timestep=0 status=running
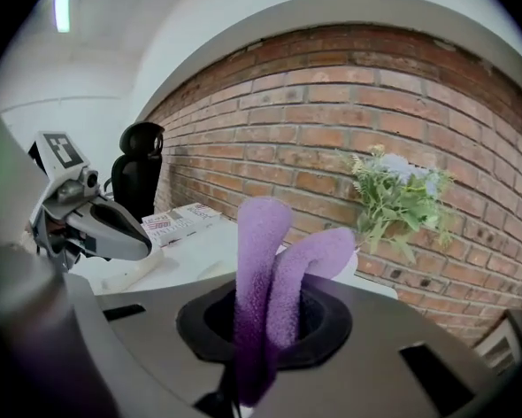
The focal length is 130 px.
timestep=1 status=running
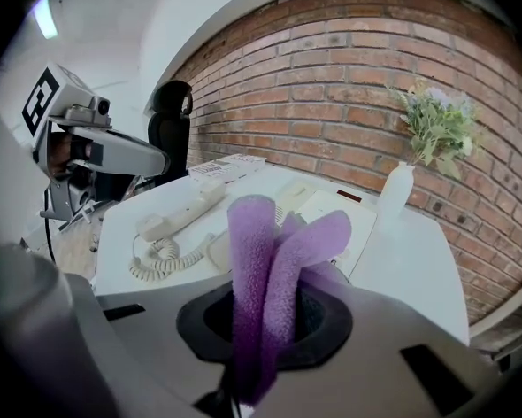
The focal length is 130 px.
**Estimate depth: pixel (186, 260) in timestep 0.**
317 millimeters or so.

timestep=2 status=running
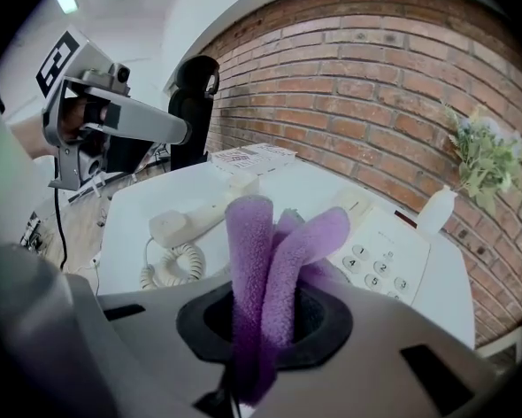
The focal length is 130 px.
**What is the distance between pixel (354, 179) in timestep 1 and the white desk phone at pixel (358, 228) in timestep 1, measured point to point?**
299 millimeters

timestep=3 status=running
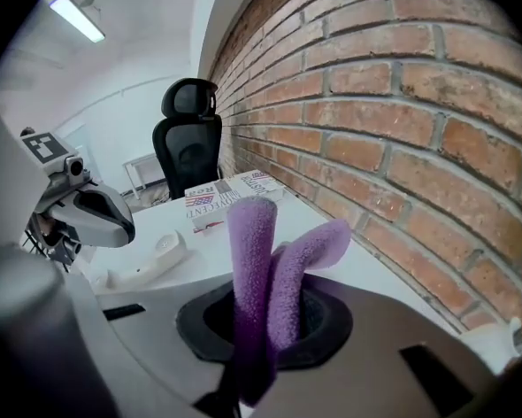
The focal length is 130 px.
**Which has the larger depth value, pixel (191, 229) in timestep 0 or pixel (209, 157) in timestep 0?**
I'd go with pixel (209, 157) in timestep 0.

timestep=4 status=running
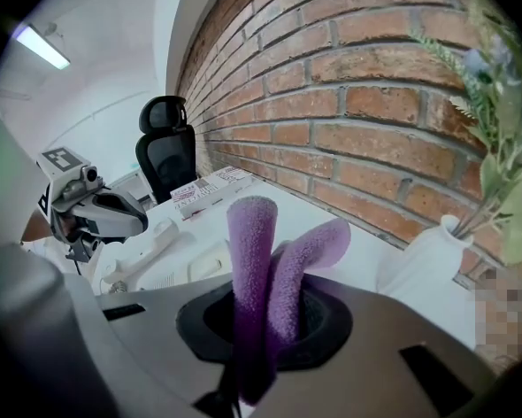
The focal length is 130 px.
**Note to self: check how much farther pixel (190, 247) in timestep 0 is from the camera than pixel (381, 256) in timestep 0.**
104 millimeters.

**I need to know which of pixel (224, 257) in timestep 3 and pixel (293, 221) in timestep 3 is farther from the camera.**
Farther: pixel (293, 221) in timestep 3

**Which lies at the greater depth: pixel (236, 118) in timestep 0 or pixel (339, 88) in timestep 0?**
Pixel (236, 118) in timestep 0, by depth.

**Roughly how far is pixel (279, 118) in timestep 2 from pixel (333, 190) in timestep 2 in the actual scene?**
About 376 millimeters, straight-line.

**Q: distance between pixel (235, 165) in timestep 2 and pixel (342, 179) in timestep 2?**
roughly 323 millimeters

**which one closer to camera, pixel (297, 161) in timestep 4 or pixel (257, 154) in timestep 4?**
Pixel (297, 161) in timestep 4, I think.

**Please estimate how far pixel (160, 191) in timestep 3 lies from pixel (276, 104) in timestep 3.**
Roughly 3374 millimeters in a straight line.

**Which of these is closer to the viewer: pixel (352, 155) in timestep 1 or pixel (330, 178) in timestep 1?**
Pixel (352, 155) in timestep 1 is the nearer one.

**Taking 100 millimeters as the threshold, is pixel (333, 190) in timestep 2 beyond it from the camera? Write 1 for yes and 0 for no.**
1

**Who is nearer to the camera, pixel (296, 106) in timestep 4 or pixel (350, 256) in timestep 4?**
Pixel (350, 256) in timestep 4 is nearer.

